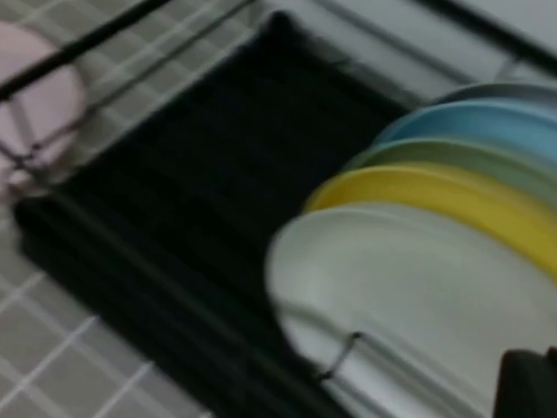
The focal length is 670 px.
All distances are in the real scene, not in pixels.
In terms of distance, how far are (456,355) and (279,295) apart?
0.096m

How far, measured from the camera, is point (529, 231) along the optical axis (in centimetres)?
30.1

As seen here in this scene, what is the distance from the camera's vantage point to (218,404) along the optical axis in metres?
0.403

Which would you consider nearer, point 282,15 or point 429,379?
point 429,379

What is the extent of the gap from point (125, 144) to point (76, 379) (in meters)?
0.184

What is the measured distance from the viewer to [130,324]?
0.427 meters

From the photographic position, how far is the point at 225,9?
637 millimetres

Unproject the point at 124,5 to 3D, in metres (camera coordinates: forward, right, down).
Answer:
(0.631, -0.143, -0.189)

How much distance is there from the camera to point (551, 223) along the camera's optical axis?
0.301 m

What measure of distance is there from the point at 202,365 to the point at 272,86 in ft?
0.854

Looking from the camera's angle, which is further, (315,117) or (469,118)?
(315,117)

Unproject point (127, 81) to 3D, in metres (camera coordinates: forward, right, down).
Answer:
(0.579, -0.128, -0.108)

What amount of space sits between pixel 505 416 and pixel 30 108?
0.517 metres

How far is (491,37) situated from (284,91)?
0.175 metres

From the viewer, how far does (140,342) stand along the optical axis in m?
0.426

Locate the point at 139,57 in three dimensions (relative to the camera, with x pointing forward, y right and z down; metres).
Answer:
(0.596, -0.121, -0.133)

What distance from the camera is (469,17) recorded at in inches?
18.11

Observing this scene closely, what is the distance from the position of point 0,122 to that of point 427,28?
0.343 m

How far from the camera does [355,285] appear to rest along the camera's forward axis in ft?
1.127

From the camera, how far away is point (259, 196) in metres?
0.503

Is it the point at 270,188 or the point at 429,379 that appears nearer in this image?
the point at 429,379
